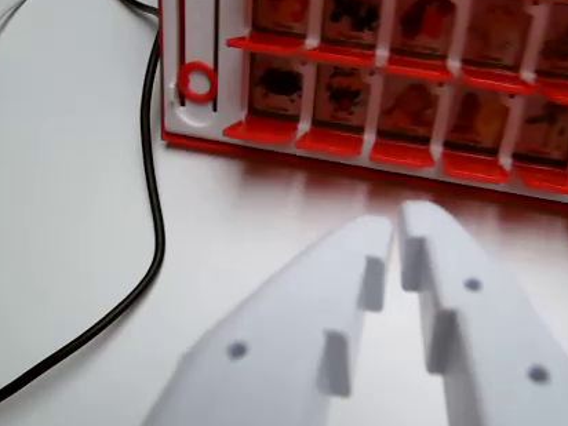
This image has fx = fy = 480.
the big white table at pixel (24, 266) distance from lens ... 0.237 metres
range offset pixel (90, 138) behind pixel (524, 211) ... 0.041 metres
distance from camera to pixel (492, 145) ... 0.210 metres
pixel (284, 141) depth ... 0.208 metres
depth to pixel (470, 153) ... 0.214 metres
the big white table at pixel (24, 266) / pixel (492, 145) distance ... 0.221 metres
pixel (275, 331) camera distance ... 0.071 metres
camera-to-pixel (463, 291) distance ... 0.075 metres
